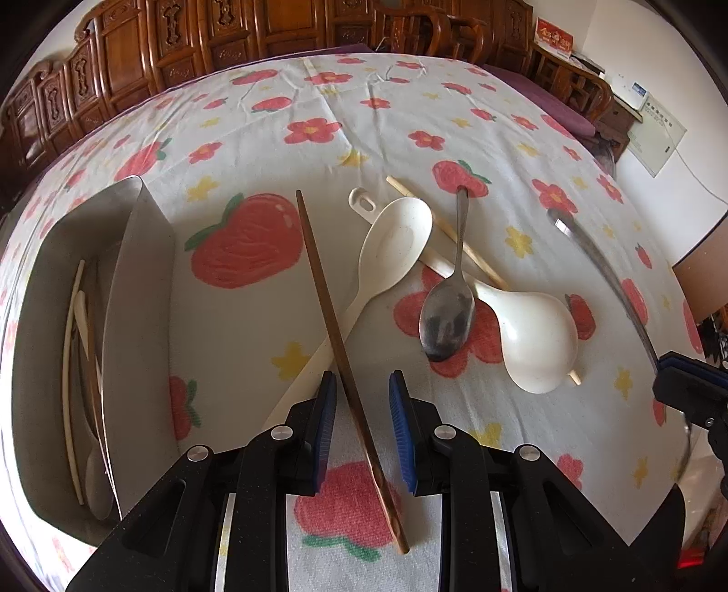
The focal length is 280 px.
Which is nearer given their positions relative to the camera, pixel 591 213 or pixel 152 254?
pixel 152 254

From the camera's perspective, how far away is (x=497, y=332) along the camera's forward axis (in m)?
0.15

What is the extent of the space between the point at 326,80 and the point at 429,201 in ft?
0.93

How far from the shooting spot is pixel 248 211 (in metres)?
0.17

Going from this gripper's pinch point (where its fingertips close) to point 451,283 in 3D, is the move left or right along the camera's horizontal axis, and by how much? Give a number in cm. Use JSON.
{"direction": "right", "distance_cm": 4.7}

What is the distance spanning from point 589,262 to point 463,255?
5.06 inches

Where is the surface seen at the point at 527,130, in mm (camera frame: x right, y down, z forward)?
(221, -242, 273)

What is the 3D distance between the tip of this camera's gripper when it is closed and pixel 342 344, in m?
0.02

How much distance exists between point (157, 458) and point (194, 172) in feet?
0.74

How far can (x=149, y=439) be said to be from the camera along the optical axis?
3.46 inches

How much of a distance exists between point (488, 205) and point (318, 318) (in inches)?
6.09

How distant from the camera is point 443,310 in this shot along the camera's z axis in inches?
5.37

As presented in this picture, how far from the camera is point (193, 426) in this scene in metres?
0.12

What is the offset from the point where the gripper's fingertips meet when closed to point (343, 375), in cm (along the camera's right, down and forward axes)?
(-0.9, -0.3, 0.1)

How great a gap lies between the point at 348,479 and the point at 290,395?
1.92 inches

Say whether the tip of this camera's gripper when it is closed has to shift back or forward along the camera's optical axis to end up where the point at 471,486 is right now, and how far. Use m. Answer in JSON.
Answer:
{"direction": "back", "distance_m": 0.074}

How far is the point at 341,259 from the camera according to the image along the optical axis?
16.1 centimetres

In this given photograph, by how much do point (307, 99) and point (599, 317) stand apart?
0.37 m

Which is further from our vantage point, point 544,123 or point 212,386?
point 544,123

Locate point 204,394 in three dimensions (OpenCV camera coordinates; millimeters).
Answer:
(-82, 44, 123)

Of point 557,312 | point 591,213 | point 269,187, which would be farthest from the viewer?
point 591,213

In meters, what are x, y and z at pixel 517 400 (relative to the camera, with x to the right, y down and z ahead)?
(0.084, 0.049, 0.130)

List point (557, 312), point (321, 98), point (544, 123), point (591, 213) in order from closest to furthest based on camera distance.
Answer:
point (557, 312) < point (591, 213) < point (321, 98) < point (544, 123)

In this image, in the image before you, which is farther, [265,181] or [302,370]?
[265,181]

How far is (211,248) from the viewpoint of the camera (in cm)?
16.1

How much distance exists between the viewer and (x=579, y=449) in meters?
0.12

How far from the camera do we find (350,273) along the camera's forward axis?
15.7cm
